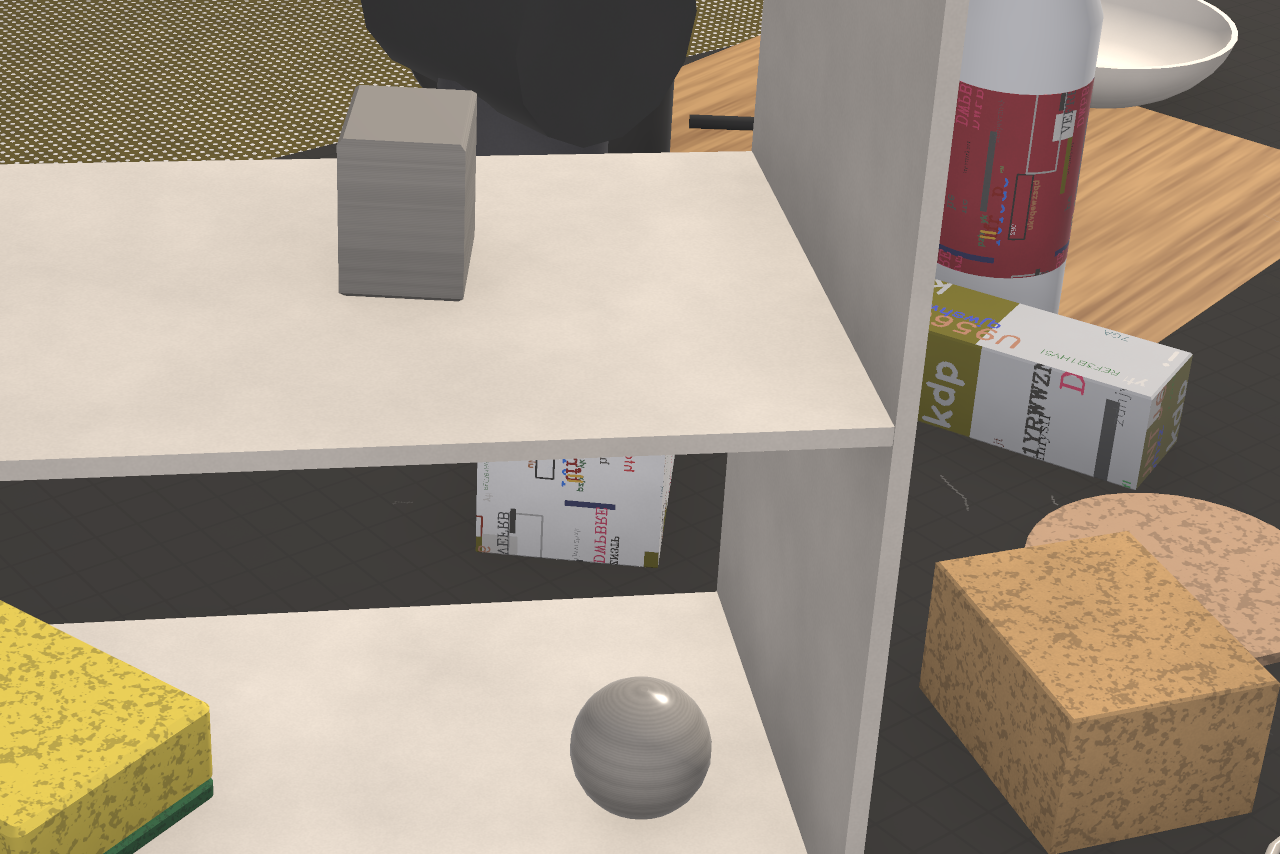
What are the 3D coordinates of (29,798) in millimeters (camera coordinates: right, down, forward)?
(-158, 96, 611)

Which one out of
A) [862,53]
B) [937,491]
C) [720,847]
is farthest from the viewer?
[937,491]

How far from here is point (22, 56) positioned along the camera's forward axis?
352.2 cm

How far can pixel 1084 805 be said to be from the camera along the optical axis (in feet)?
2.180

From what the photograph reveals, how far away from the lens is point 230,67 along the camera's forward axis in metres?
3.525

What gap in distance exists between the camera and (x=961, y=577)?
707 millimetres

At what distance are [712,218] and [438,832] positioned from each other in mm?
187

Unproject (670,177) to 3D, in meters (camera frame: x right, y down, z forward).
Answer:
(0.009, -0.071, 0.675)

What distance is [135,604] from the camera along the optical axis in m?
0.757

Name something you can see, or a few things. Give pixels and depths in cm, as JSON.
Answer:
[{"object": "block", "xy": [406, 193], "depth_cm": 58.4}, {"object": "box", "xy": [1095, 690], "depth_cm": 66.0}]

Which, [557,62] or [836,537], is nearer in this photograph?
[836,537]

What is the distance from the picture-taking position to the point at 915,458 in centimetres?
86.4

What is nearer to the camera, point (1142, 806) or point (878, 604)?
point (878, 604)

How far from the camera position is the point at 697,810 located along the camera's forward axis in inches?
26.46

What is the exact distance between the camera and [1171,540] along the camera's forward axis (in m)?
0.815

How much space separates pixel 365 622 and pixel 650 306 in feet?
0.630

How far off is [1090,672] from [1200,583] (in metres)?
0.140

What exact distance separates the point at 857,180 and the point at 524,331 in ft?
0.296
